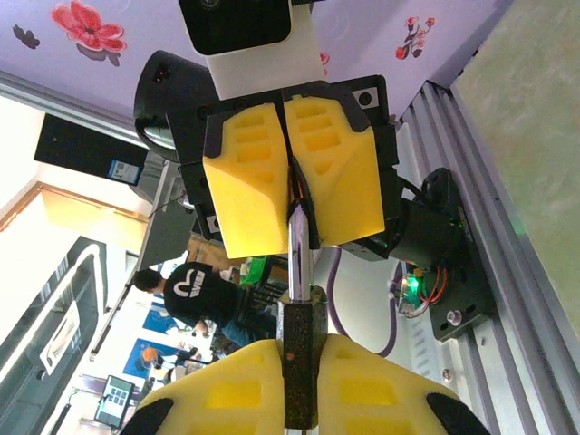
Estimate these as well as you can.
* **which farther the key at (300, 316) vs the point at (378, 79):** the point at (378, 79)
* **the point at (139, 343) depth from viewpoint:** 334.0 cm
* **foreground pick, the point at (313, 389) vs the point at (232, 89):** the point at (313, 389)
* **depth diff the point at (154, 373) - the point at (510, 34):** 279.5 cm
* **sensor-to-point at (215, 366) distance:** 7.5 cm
